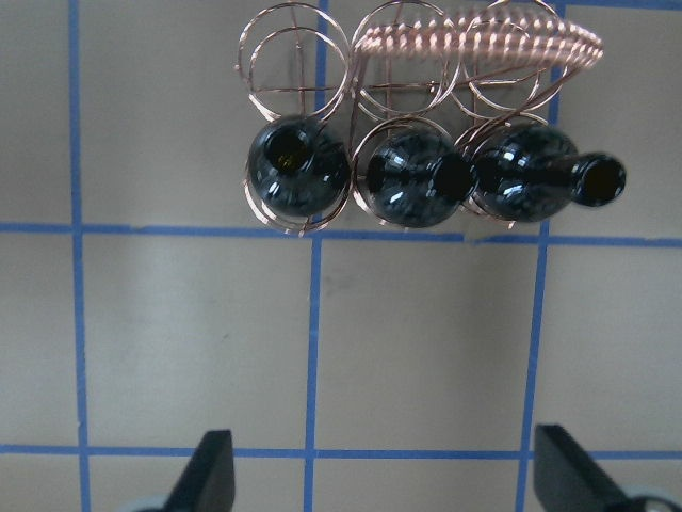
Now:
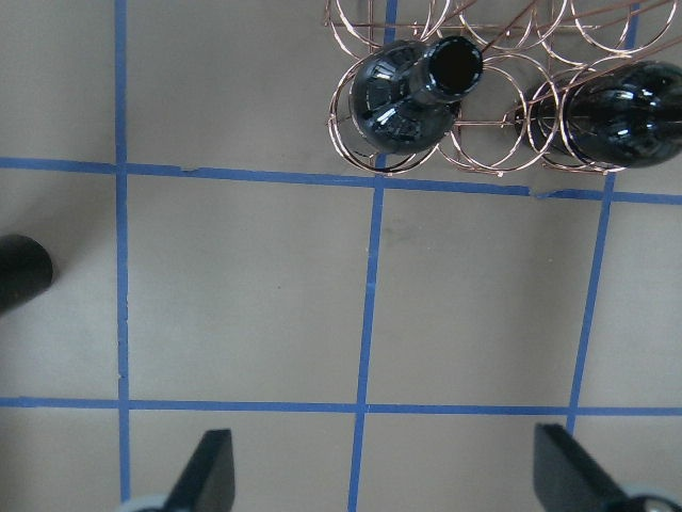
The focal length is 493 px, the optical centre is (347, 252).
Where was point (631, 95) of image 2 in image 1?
[511, 155]
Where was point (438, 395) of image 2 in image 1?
[386, 439]
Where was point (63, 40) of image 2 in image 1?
[23, 116]
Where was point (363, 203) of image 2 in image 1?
[303, 253]
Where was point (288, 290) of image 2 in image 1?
[234, 339]
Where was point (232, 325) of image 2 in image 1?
[182, 373]
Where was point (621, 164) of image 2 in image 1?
[513, 219]
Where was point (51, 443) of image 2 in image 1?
[16, 488]
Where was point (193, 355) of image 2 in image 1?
[146, 403]
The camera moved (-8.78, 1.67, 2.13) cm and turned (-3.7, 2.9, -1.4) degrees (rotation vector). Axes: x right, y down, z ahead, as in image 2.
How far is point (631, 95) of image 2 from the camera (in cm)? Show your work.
Match in image 1: (511, 155)
Lens distortion: small
Without the rotation = (511, 155) rotated by (3.7, -2.9, 1.4) degrees = (489, 127)
Shift in x = 489 - 631 = -142 px
Pixels from centre = 489 - 347 = 142 px
Depth = (focal length × move right - pixels from centre × move ahead) / shift = (493 × (-8.78) - 142 × 2.13) / (-142) = (-4328.54 - 302.46) / (-142) = -4631 / (-142) = 32.6 cm
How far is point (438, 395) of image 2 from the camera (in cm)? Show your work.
Match in image 1: (386, 439)
Lens distortion: small
Without the rotation = (386, 439) rotated by (3.7, -2.9, 1.4) degrees = (356, 404)
Shift in x = 356 - 438 = -82 px
Pixels from centre = 356 - 347 = 9 px
Depth = (focal length × move right - pixels from centre × move ahead) / shift = (493 × (-8.78) - 9 × 2.13) / (-82) = (-4328.54 - 19.17) / (-82) = -4347.71 / (-82) = 53.0 cm
